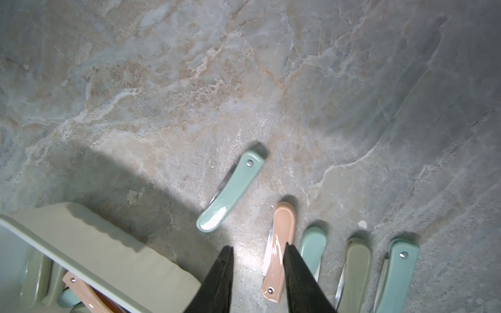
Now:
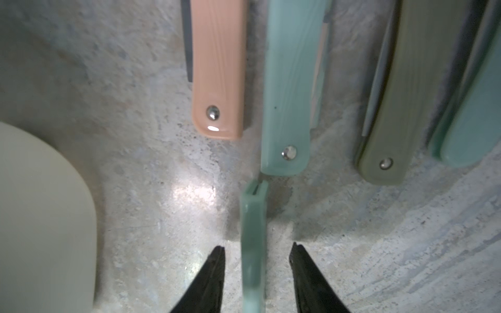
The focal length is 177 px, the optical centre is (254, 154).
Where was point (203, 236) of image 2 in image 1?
out of view
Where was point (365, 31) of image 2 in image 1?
[333, 267]
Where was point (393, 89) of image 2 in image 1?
[343, 296]
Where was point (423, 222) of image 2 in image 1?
out of view
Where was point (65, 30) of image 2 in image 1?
[222, 245]
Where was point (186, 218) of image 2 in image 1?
out of view
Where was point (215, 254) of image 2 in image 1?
on the gripper
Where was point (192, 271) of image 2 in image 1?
out of view
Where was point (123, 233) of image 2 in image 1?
out of view
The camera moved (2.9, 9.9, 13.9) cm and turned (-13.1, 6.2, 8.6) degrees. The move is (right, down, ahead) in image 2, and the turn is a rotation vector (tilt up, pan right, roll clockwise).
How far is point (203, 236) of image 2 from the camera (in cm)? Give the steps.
Match in image 1: out of view, so can't triangulate
Depth by eye: about 10.4 cm
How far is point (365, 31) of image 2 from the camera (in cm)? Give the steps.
Match in image 1: (333, 267)
Lens distortion: small, but non-square pixels can throw off triangulation
Depth by eye: about 7.2 cm
